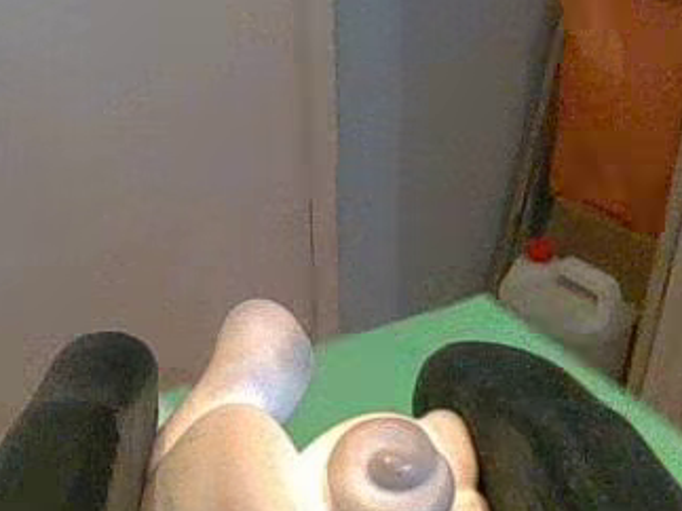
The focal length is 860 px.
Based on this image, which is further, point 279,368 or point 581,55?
point 581,55

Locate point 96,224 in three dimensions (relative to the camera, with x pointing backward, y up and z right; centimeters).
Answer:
(-86.3, 3.2, -25.1)

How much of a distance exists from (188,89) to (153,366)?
0.810m

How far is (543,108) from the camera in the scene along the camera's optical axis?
1.138 meters

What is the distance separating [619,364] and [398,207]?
31.8cm

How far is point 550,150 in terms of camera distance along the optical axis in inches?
45.54

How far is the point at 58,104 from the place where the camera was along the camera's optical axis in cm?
80.2

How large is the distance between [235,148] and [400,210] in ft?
0.850

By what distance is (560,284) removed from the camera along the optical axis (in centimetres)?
108.8

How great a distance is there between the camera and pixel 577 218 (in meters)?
1.121

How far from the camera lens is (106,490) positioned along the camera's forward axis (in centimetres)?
7.0

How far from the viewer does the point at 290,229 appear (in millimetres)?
1008

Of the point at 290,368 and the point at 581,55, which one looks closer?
the point at 290,368

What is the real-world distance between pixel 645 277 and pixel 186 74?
57.0cm

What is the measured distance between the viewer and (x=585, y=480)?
71mm

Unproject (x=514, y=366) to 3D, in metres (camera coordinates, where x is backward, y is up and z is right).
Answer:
(-0.090, -0.011, 0.017)

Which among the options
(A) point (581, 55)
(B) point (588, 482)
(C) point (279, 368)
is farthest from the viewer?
(A) point (581, 55)

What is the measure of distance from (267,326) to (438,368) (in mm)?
20

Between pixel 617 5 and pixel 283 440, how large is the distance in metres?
0.997

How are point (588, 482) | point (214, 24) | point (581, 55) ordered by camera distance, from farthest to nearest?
point (581, 55) → point (214, 24) → point (588, 482)

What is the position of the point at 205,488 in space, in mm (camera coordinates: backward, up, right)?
(-78, -22, -13)

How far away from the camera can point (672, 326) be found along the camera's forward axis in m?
0.950

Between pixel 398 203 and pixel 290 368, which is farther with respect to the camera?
pixel 398 203
